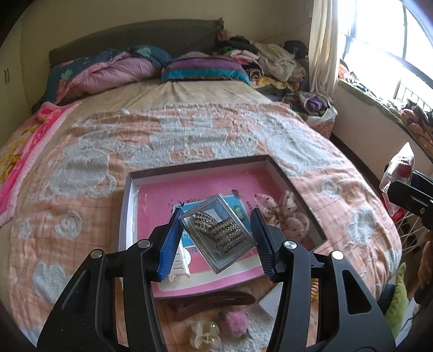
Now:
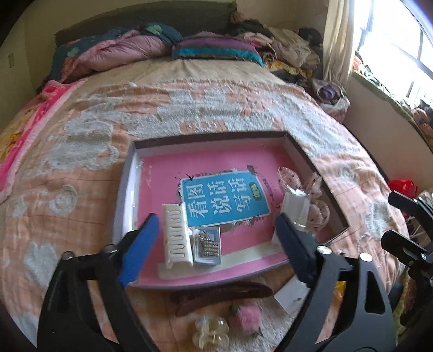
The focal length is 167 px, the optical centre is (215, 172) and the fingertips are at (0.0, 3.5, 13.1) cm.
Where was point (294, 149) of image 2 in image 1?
[276, 171]
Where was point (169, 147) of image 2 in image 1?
[162, 176]
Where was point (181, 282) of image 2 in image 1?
[177, 293]
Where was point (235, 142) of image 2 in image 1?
[221, 169]
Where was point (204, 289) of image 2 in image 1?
[197, 298]
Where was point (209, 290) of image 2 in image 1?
[200, 298]
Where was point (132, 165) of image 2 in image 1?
[130, 194]
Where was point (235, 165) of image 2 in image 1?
[221, 190]
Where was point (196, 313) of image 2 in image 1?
[191, 319]
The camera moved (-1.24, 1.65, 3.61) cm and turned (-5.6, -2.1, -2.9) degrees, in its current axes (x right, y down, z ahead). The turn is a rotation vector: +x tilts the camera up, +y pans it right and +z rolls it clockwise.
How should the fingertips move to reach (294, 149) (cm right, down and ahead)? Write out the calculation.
In image 1: (276, 171)
Lens distortion: too large to triangulate
Estimated depth ≈ 29.9 cm
Right of the camera ≈ 15.5 cm
Down from the camera ≈ -4.4 cm
Offset = (right, down, depth) - fingertips = (15.5, -4.4, 29.9) - (0.0, 3.5, 13.1) = (15.5, -7.9, 16.8) cm
Between the fingers? no
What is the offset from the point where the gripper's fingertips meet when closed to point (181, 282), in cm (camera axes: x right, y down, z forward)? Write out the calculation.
In image 1: (177, 293)
Lens distortion: too large to triangulate
Estimated depth ≈ 15.7 cm
Right of the camera ≈ -3.9 cm
Down from the camera ≈ 12.5 cm
Offset = (right, down, depth) - fingertips = (-3.9, 12.5, 15.7) - (0.0, 3.5, 13.1) = (-3.9, 9.0, 2.6) cm
Between the fingers? no
